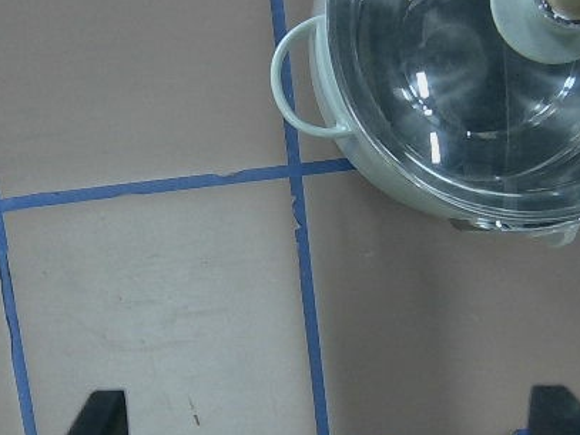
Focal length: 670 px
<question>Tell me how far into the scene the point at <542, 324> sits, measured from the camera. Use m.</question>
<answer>0.531 m</answer>
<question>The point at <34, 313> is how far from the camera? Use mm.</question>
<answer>524 mm</answer>
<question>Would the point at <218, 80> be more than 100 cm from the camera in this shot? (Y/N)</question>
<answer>N</answer>
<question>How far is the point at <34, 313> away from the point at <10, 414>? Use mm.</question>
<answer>87 mm</answer>
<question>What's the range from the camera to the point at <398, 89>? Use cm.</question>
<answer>44.8 cm</answer>
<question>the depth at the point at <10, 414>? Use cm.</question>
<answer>53.2 cm</answer>
